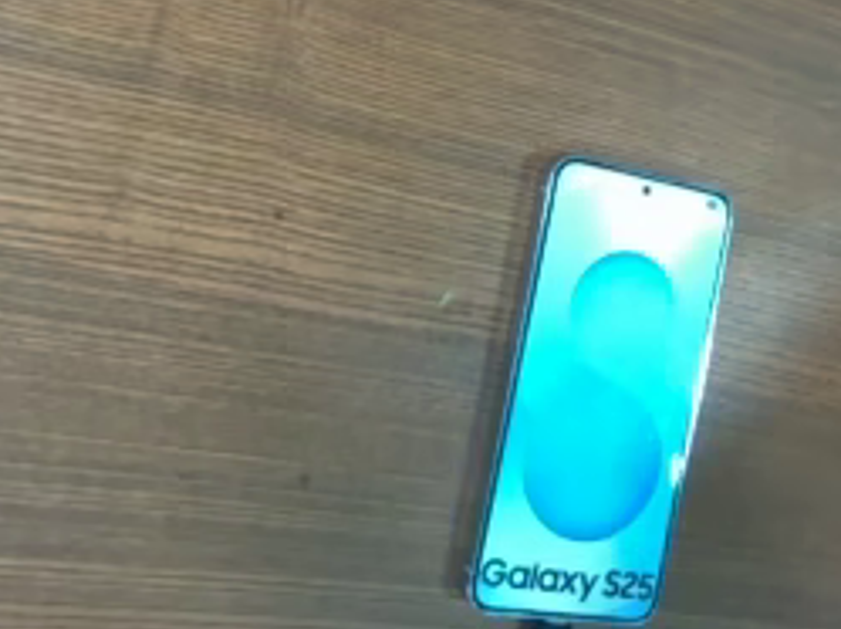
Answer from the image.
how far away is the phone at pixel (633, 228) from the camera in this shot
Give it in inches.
14.1 in, roughly.
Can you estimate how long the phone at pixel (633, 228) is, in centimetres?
14.5 cm or so.
